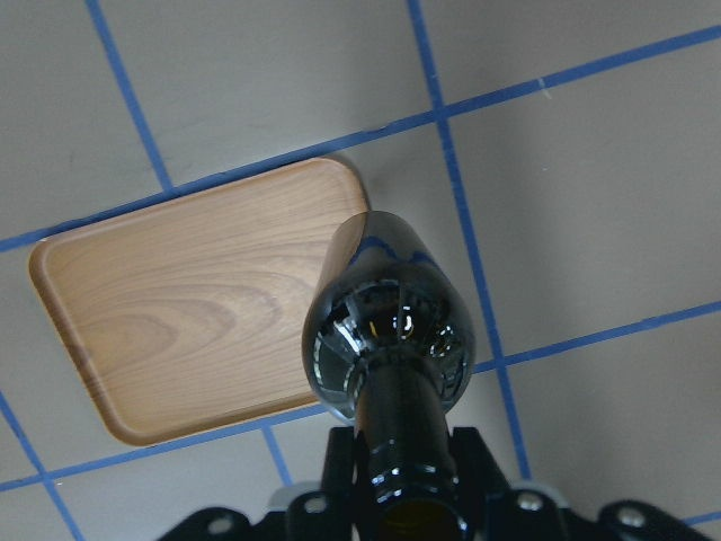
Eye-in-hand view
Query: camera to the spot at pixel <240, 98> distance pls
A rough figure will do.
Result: 0.43 metres
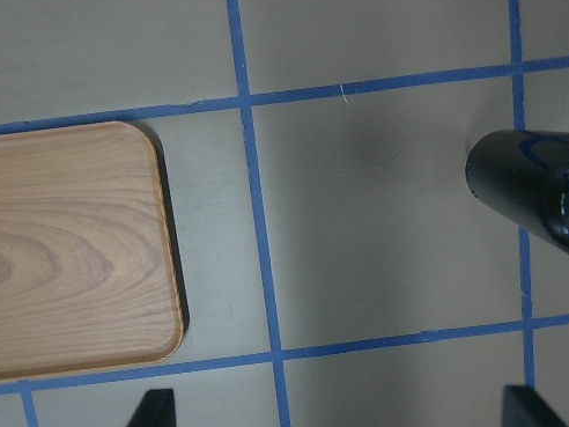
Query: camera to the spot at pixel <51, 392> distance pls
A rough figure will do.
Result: 0.52 metres
